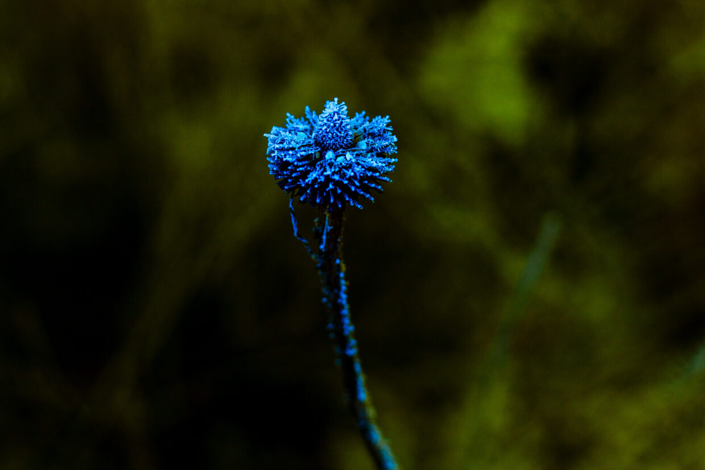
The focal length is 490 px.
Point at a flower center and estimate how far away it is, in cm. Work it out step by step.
Position in the image: (332, 128)
Opposite edges: (330, 150), (337, 98)
Size in pixels = sqrt((337 - 330)^2 + (150 - 98)^2) = 52 px
Physical size: about 1.0 cm
Distance from the camera = focal length * physical size / size in pixels = 490 * 1.0 / 52 = 9.4 cm
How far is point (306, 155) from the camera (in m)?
0.095
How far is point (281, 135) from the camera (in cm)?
9.3
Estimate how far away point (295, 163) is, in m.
0.093
